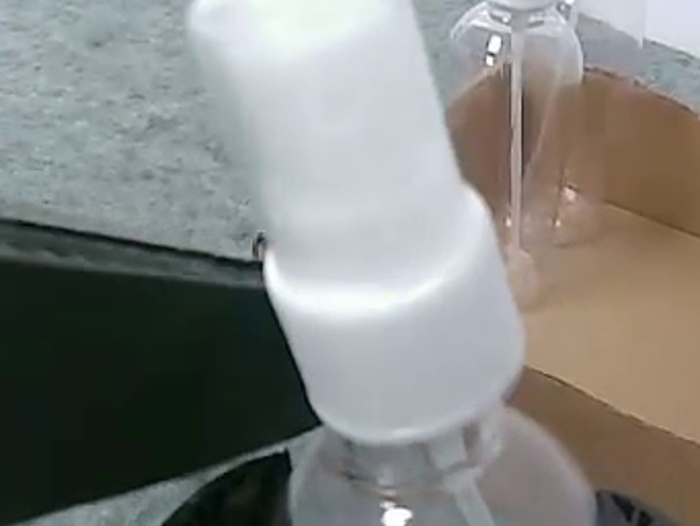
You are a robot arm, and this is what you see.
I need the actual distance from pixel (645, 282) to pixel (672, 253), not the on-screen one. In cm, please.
2.5 centimetres.

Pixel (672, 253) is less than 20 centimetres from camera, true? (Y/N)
N.

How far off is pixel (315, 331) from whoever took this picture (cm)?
8.9 centimetres.

